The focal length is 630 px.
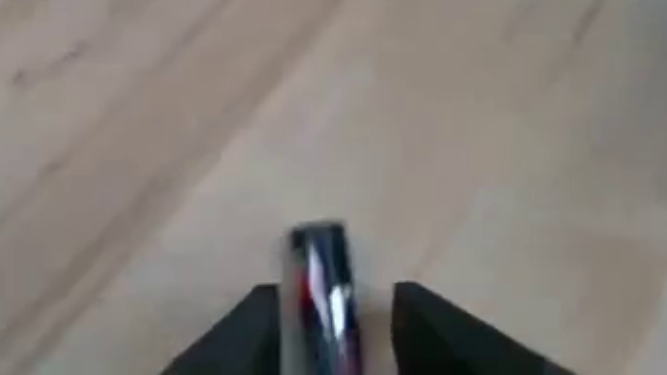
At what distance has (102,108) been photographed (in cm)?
9.8

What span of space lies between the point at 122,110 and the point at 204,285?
3.1 centimetres

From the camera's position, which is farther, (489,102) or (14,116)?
(489,102)

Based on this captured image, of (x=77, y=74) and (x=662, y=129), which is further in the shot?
(x=662, y=129)

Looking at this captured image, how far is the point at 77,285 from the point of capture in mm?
89

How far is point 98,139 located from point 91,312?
0.03 m

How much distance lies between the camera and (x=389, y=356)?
10.1 cm

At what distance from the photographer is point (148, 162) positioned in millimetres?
98

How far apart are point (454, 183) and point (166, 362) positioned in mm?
57

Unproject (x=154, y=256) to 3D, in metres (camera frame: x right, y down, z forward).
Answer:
(-0.027, 0.011, 0.094)

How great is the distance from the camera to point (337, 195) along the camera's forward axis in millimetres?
105

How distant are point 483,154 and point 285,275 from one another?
1.68 inches

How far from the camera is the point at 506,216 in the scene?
11.3 cm

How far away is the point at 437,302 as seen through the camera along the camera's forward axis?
99 mm

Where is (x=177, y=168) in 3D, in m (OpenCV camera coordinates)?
(-0.025, -0.003, 0.099)

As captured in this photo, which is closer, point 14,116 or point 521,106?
point 14,116

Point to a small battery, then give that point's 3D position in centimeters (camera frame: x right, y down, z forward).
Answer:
[331,350], at (0.0, 2.5, 9.6)

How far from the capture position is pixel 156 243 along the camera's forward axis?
0.10 m
